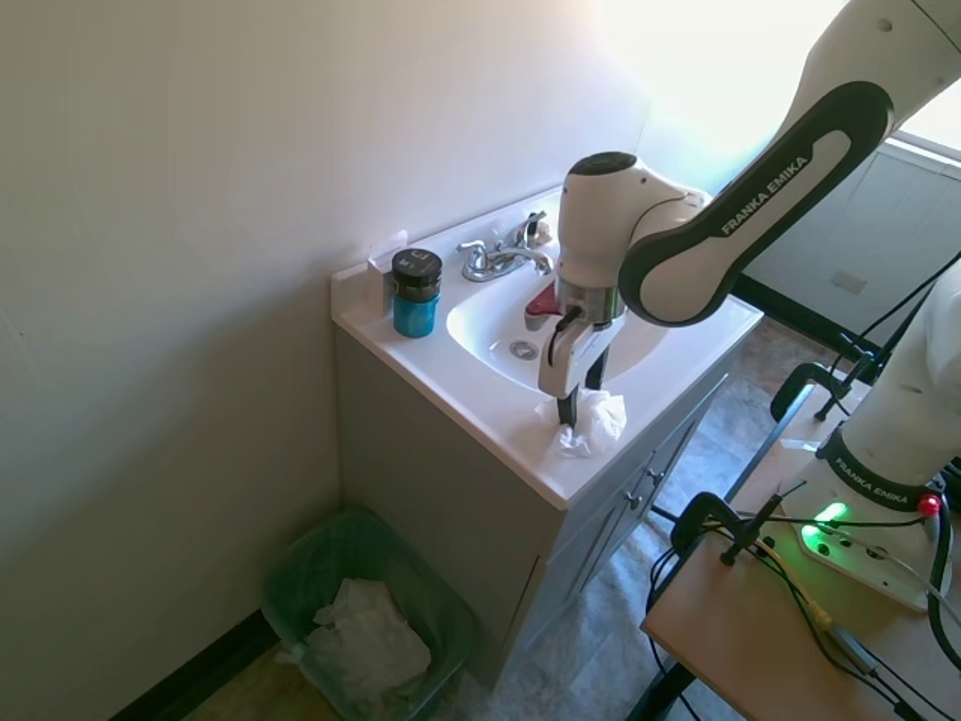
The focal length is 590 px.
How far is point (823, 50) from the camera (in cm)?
48.1
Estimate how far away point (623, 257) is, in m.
0.643
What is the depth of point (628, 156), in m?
0.607
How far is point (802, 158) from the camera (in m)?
0.470
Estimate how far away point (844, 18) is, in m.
0.473
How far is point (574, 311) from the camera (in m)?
0.677
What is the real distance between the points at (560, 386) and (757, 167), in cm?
30.2
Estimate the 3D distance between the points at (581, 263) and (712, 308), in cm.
15.5
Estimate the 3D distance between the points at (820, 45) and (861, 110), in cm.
8.1
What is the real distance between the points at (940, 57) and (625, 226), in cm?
27.4
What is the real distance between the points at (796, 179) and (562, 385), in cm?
31.0
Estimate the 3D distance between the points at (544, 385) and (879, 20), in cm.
44.0
